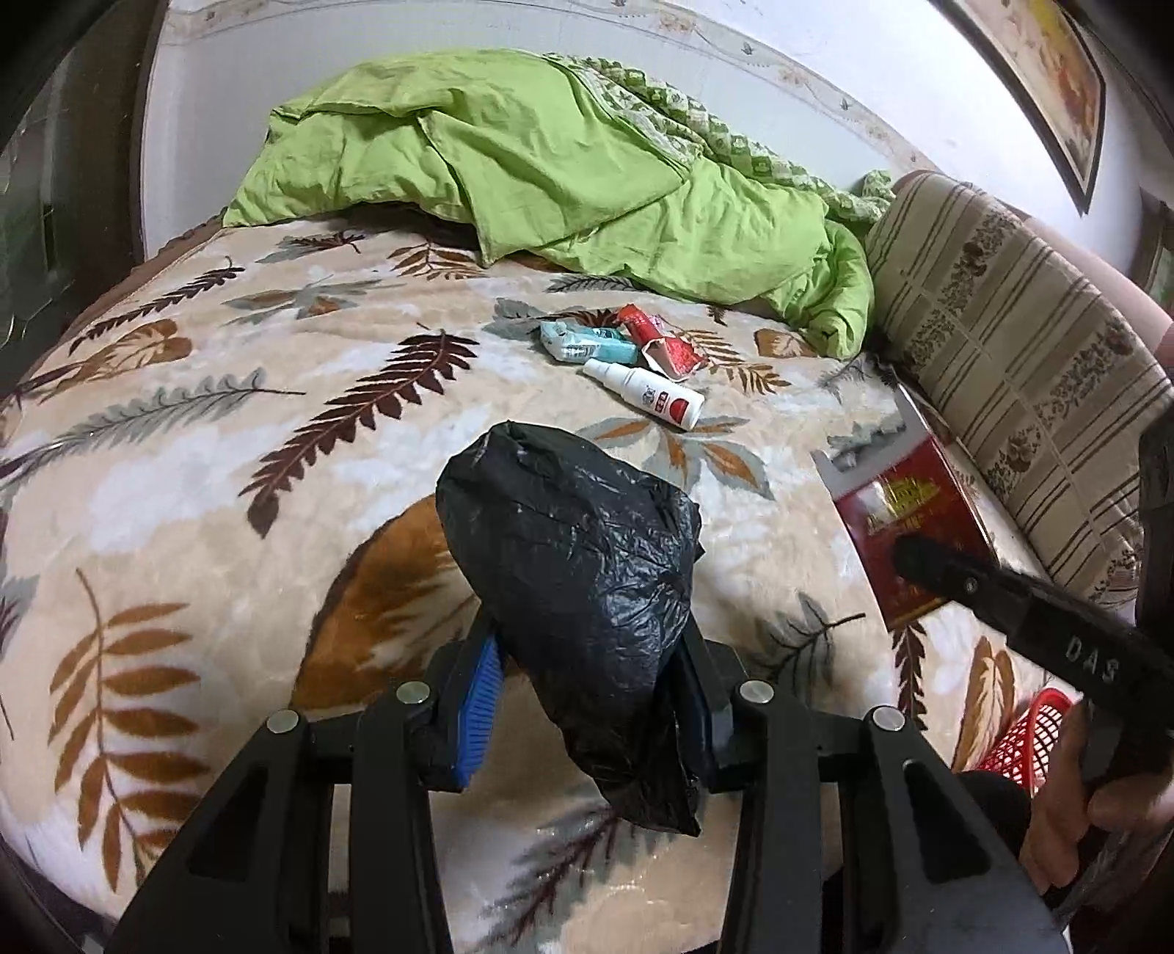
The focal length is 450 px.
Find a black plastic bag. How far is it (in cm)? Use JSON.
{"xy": [577, 548], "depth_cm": 9.0}
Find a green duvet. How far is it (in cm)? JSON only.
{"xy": [585, 164], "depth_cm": 49.1}
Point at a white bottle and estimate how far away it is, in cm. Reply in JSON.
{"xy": [650, 392], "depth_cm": 33.2}
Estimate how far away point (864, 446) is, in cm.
16.0
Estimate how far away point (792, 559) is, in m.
0.261
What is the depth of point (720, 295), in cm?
62.0
